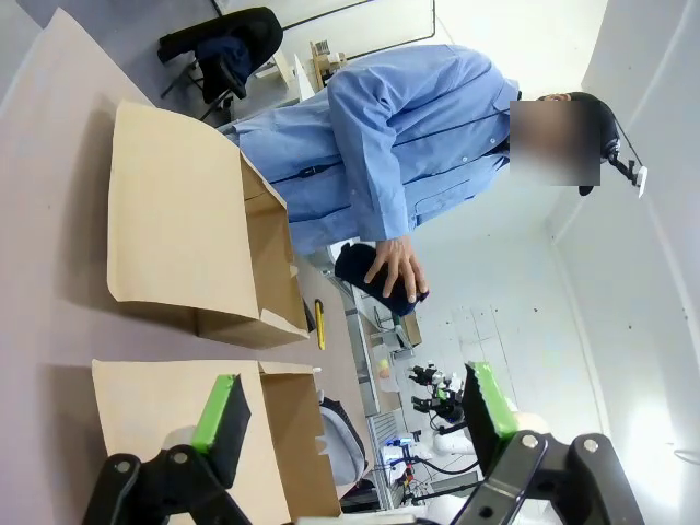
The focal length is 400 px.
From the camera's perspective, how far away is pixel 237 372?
36.9 centimetres

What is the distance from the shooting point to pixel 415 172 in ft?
2.79

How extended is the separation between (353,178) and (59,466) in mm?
673

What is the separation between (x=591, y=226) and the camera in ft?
11.25

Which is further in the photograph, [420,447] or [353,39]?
[353,39]

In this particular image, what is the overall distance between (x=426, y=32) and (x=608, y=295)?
9.548 ft

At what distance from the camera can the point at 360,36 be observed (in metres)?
2.85

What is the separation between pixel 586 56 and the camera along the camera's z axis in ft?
8.64

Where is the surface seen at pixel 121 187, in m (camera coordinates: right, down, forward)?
(-0.207, -0.073, 0.315)

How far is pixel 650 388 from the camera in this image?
2626 mm

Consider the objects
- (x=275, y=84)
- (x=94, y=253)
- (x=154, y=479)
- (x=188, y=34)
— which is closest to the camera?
(x=154, y=479)

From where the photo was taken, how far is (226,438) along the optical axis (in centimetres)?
10.9

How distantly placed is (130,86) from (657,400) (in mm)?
3810

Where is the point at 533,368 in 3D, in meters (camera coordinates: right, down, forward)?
(1.881, 1.023, 3.698)

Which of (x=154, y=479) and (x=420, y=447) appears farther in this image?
(x=420, y=447)

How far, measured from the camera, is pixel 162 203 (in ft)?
1.16

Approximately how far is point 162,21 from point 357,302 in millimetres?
1991

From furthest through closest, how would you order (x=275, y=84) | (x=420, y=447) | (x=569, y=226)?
(x=569, y=226) > (x=275, y=84) > (x=420, y=447)

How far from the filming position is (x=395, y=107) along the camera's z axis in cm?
73.2

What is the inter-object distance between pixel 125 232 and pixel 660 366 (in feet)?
11.86

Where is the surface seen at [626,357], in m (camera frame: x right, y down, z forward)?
(2.578, 0.828, 3.015)

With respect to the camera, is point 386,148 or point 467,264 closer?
point 386,148

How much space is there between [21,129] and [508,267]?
4454 mm
